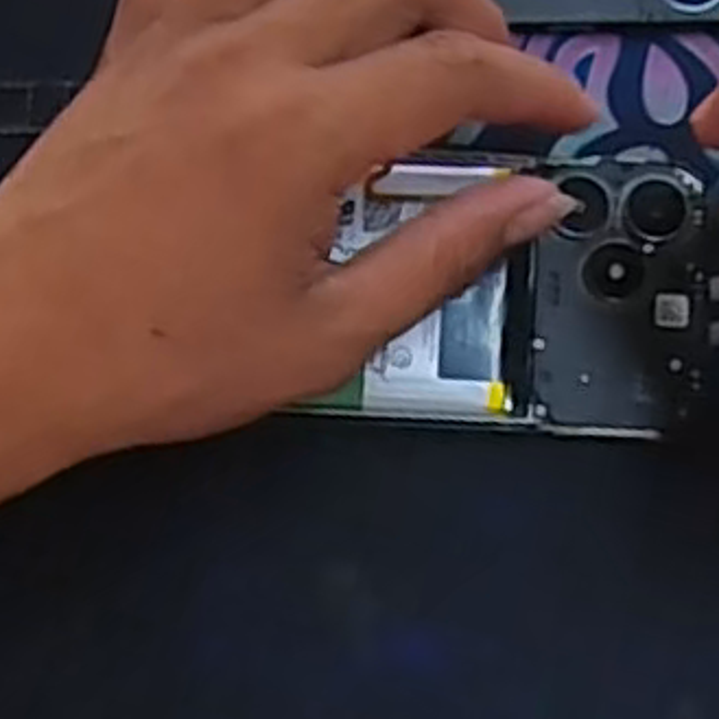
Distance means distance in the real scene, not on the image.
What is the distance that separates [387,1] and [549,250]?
0.084m

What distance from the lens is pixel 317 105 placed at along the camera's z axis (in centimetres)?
25.8

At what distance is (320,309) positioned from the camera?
27.4 cm

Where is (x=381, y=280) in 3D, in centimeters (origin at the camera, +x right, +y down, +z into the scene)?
(0.5, -1.7, 27.8)

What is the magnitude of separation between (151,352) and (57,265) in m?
0.027

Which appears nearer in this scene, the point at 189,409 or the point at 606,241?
the point at 189,409

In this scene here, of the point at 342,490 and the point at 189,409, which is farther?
the point at 342,490

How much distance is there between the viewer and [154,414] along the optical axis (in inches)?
10.73

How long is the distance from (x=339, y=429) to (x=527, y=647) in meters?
0.072

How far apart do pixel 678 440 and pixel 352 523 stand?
8.6 cm

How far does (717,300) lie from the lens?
323 millimetres

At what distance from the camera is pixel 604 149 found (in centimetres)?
33.3

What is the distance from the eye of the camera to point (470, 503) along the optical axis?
12.59 inches

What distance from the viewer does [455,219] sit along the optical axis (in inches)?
11.14

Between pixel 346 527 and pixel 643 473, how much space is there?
0.253 ft

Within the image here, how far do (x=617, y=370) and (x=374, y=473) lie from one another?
67mm

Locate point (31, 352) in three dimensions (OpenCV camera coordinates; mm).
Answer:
(-68, -2, 266)

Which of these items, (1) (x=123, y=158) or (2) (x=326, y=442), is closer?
(1) (x=123, y=158)

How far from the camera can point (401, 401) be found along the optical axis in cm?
32.0

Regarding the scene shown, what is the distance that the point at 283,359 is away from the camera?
27.6cm

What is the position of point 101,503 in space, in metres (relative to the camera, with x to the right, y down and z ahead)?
(-0.064, 0.036, 0.320)
